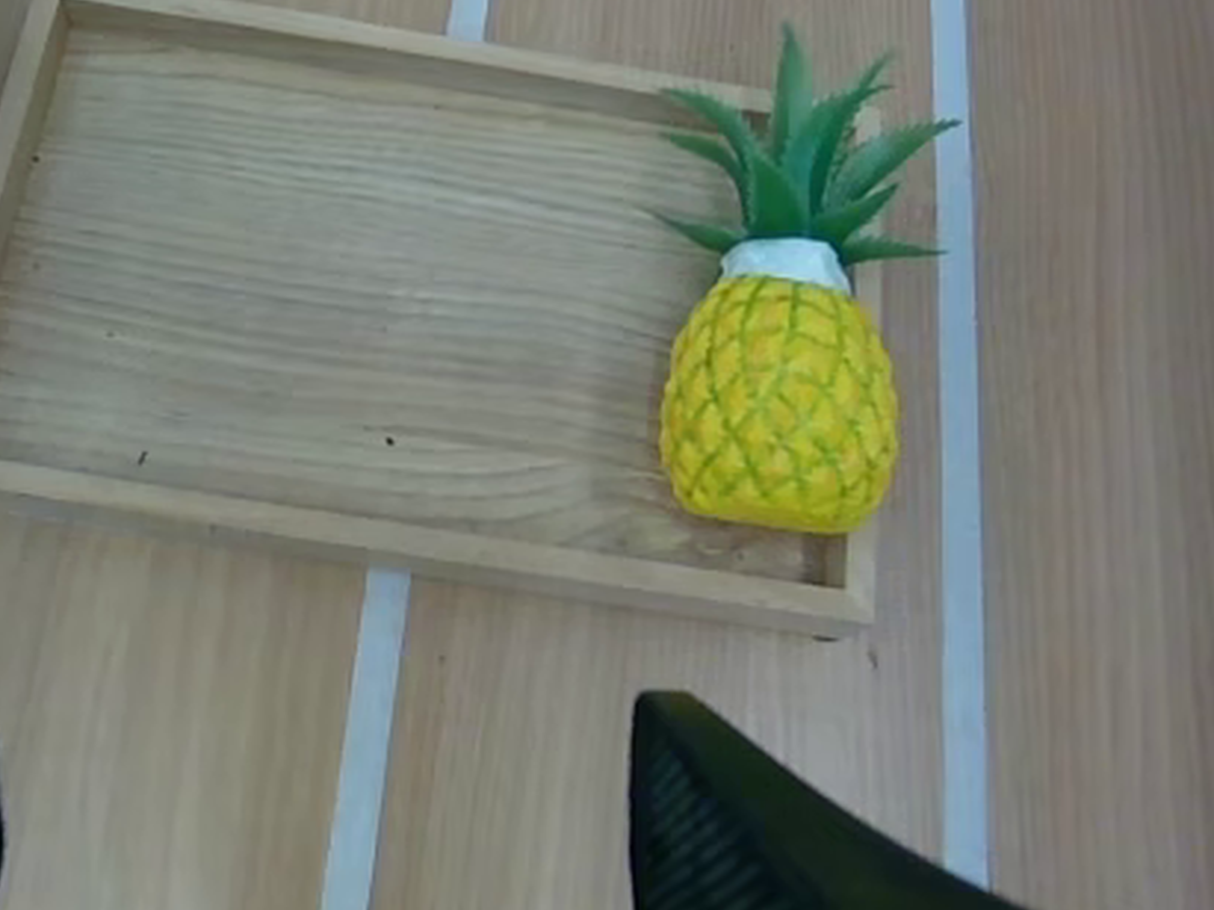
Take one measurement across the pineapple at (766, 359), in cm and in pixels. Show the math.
Real size ≈ 11.3 cm
Edge pixels: (738, 522), (813, 100)
Size in pixels = √((813 - 738)² + (522 - 100)²) = 429 px
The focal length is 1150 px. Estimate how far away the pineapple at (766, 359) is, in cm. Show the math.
Depth = focal length · real size / size in pixels = 1150 · 11.3 / 429 = 30.3 cm
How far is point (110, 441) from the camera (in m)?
0.320
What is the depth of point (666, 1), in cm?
38.8
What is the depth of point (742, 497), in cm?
28.3
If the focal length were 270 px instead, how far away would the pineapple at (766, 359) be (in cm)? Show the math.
Depth = focal length · real size / size in pixels = 270 · 11.3 / 429 = 7.1 cm
